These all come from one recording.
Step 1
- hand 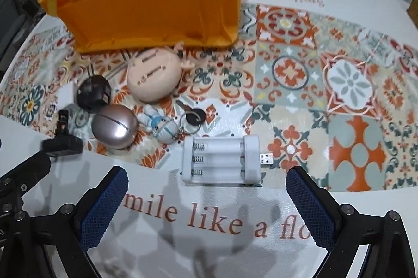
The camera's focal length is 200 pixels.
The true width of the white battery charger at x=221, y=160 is 5 centimetres.
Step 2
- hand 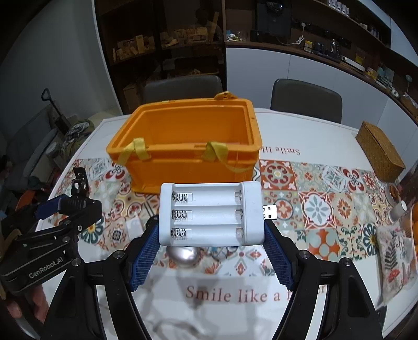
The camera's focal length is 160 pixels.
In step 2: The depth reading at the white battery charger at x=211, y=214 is 11 centimetres.
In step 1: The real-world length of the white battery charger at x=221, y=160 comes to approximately 7 centimetres.
